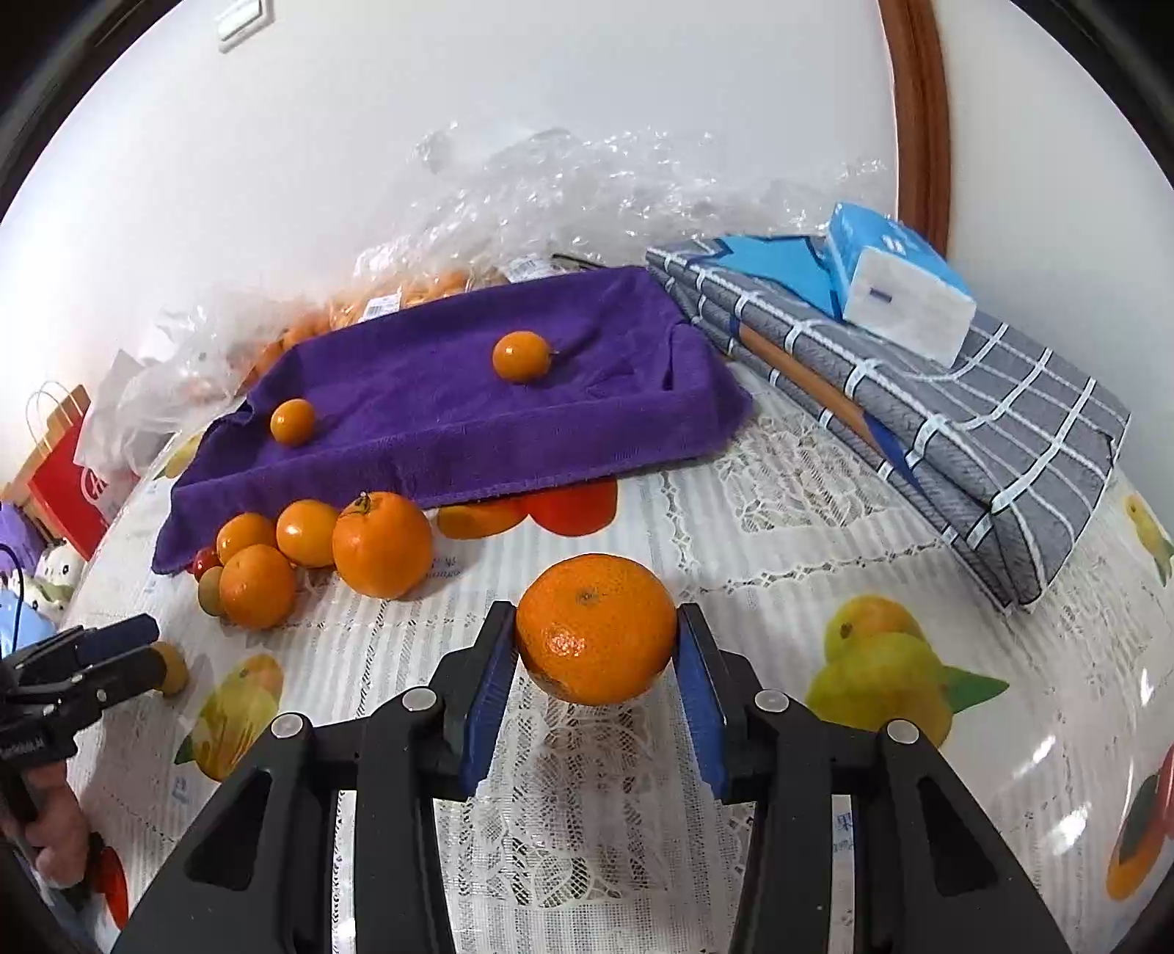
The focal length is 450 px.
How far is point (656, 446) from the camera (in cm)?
18.6
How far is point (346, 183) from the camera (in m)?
0.37
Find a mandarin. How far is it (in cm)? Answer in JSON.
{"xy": [595, 628], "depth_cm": 9.9}
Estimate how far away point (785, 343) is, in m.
0.20
